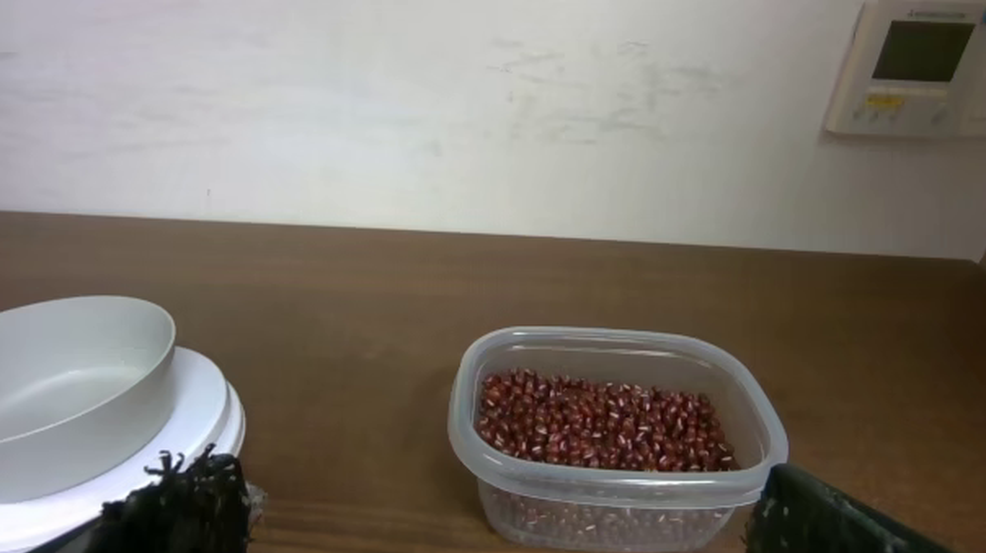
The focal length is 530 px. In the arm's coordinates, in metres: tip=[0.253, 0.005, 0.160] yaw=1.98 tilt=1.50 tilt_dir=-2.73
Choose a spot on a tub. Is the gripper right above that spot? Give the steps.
Tub: at (611, 426)
Going straight down, the gripper lands: below the image
Error right in the image ≈ 0.058 m
Error up in the image ≈ 0.149 m
Image right, in the arm's axes = (cos(yaw), sin(yaw)) = (cos(1.98), sin(1.98)) = (-0.398, 0.917)
Image up, in the arm's axes = (-sin(yaw), cos(yaw)) = (-0.917, -0.398)
Move = error right * image right + error up * image up = 0.058 * (-0.398, 0.917) + 0.149 * (-0.917, -0.398) = (-0.160, -0.006) m
Goal = tip + move = (0.253, 0.005) + (-0.160, -0.006) = (0.093, -0.001) m
Distance to move = sqrt((-0.160)^2 + (-0.006)^2) = 0.160 m
Lined up (within 0.02 m)? 0.160 >= 0.02, so no
